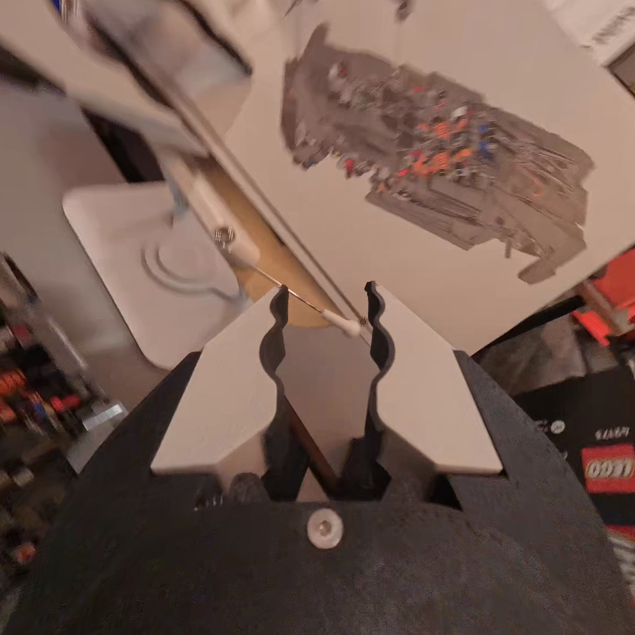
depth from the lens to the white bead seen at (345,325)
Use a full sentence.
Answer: From the viewpoint of this photo, the white bead seen at (345,325) is 17.7 centimeters away.
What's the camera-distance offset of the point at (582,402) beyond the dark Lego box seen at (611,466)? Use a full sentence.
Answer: The depth of the point at (582,402) minus the depth of the dark Lego box seen at (611,466) comes out to 2.7 centimeters.
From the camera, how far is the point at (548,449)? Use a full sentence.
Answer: The camera is separated from the point at (548,449) by 6.4 centimeters.
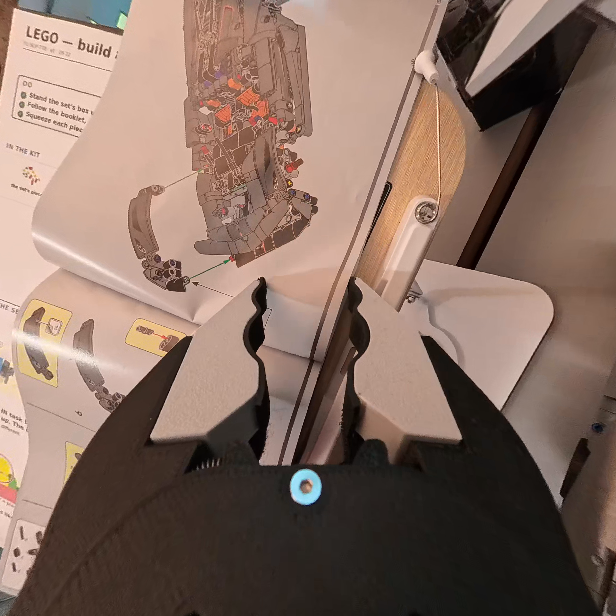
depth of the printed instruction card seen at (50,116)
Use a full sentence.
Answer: From the viewpoint of this photo, the printed instruction card seen at (50,116) is 18.2 centimeters away.
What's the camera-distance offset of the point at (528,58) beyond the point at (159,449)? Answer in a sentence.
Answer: The depth of the point at (528,58) minus the depth of the point at (159,449) comes out to 17.1 centimeters.
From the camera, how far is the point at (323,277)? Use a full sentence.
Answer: The camera is separated from the point at (323,277) by 14.3 centimeters.
